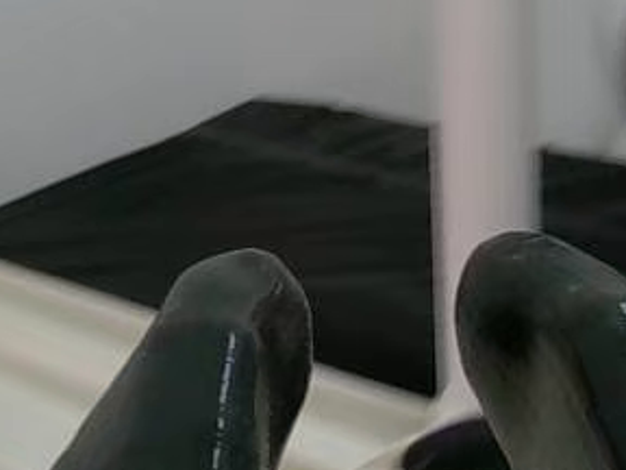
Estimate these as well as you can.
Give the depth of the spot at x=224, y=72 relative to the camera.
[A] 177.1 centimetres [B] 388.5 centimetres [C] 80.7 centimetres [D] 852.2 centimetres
[C]
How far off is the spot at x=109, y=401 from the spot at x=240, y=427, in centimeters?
1.2 centimetres.
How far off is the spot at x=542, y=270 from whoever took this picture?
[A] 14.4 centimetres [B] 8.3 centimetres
[B]
